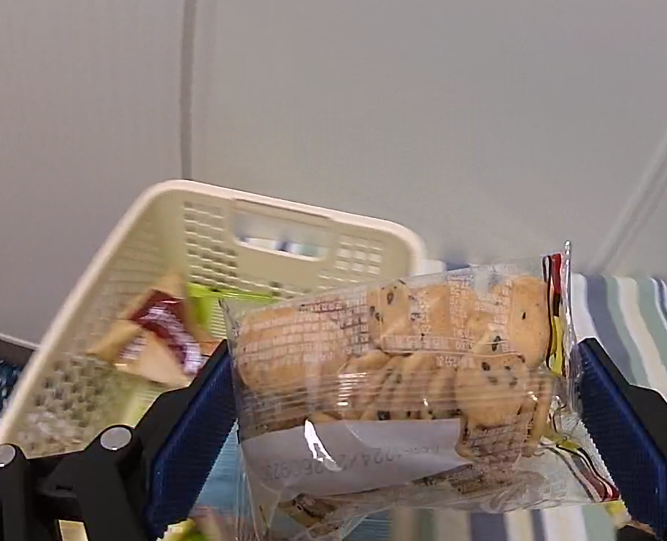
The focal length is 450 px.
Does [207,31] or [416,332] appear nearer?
[416,332]

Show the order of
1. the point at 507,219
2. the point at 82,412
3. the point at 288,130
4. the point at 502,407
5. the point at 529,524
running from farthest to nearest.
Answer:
the point at 507,219 > the point at 288,130 > the point at 529,524 > the point at 82,412 > the point at 502,407

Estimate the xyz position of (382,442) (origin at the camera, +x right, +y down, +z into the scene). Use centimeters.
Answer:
(0.9, 3.7, 9.1)

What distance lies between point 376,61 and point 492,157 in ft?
0.41

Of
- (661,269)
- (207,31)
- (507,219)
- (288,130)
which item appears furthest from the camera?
(661,269)

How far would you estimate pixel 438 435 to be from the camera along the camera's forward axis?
9.0cm

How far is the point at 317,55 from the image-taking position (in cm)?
29.0

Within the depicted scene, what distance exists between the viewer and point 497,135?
327 mm

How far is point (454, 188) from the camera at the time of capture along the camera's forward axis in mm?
365

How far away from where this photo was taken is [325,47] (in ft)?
0.94

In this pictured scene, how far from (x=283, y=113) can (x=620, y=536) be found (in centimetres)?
40.2

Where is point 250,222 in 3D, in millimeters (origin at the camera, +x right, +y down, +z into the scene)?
(-55, -31, 293)

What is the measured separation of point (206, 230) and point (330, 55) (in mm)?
149

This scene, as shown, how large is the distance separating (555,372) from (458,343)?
0.96 inches

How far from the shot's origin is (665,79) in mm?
272

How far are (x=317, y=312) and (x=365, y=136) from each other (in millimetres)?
254

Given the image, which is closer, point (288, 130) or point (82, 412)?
point (82, 412)

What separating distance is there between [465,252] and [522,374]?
13.23 inches

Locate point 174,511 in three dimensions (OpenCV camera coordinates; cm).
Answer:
(-3.2, 4.7, 7.5)

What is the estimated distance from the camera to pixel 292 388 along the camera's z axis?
10.0 cm

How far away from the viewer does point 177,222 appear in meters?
0.30

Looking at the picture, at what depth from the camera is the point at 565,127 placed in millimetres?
316
